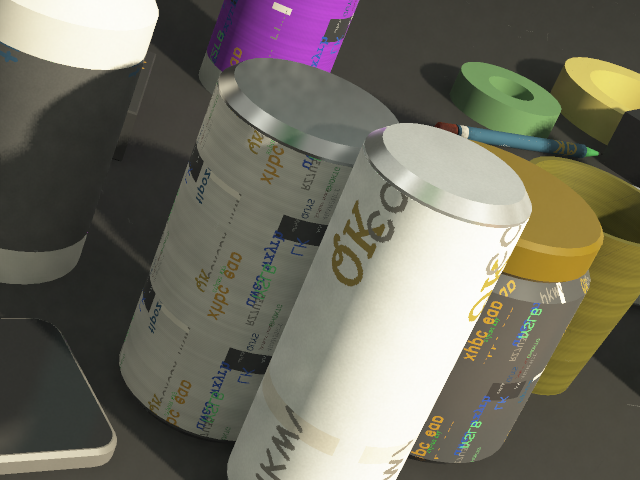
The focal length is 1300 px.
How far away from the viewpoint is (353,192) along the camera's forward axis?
374 mm

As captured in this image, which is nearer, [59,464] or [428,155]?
[428,155]

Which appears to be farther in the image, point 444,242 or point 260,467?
point 260,467

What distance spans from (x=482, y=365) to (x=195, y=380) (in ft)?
0.336

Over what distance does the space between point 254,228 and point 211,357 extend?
5.1cm

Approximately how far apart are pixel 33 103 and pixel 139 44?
1.70 inches

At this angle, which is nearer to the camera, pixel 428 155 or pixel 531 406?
pixel 428 155

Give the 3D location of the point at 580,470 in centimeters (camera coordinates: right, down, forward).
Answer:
(10.5, 9.3, 52.2)

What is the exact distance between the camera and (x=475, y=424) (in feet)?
1.560

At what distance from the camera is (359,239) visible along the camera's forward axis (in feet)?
1.216

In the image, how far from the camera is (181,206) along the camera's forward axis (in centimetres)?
42.7

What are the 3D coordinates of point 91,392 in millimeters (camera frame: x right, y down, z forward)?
(-77, 52, 438)

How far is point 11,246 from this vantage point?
1.575ft

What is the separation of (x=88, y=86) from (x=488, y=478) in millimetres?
209

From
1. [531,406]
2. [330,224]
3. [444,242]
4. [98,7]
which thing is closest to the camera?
[444,242]

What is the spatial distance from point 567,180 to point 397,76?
28.7cm

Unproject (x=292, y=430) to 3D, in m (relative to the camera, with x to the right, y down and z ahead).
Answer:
(-0.008, 0.059, 0.398)

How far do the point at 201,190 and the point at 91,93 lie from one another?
0.226 ft

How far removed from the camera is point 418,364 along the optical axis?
1.253 ft

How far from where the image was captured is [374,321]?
374 millimetres

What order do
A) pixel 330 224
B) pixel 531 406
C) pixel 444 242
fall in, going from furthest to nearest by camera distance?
pixel 531 406 > pixel 330 224 > pixel 444 242

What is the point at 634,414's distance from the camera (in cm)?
57.7

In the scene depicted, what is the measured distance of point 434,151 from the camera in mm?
379
